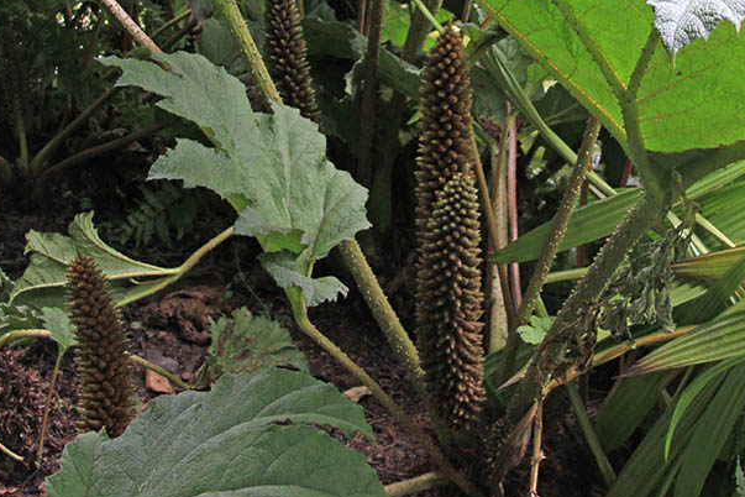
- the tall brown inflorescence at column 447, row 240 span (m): 0.69
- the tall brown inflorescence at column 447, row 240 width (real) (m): 0.10
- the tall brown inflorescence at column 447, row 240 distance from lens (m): 2.56
